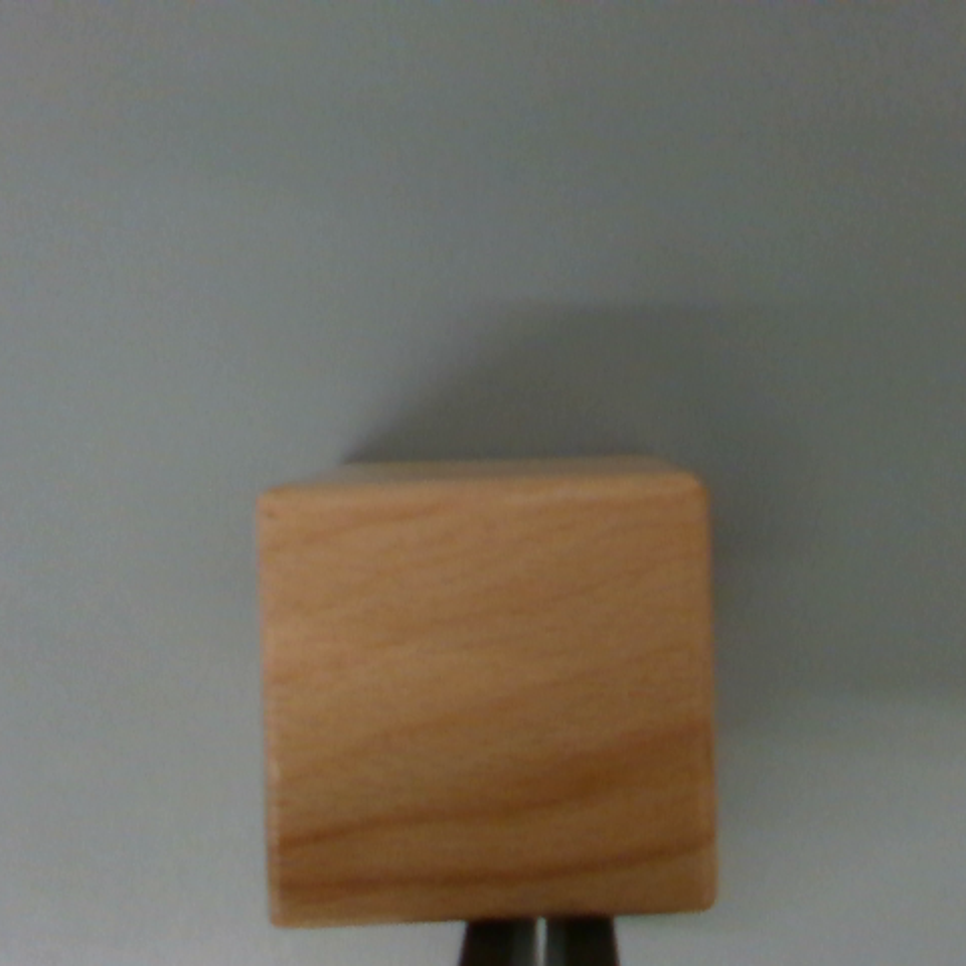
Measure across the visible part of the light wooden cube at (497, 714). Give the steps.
Physical span ≈ 4.1 cm
Edge pixels: (264, 720), (713, 709)
Span in the image = sqrt((713 - 264)^2 + (720 - 709)^2) = 449 px
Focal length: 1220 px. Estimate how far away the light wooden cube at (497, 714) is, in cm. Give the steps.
Distance from the camera = focal length * physical span / span in the image = 1220 * 4.1 / 449 = 11.1 cm
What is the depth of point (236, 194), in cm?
15.5
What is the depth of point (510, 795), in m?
0.11
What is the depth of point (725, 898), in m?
0.17
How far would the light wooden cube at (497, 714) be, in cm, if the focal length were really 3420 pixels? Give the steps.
Distance from the camera = focal length * physical span / span in the image = 3420 * 4.1 / 449 = 31.2 cm
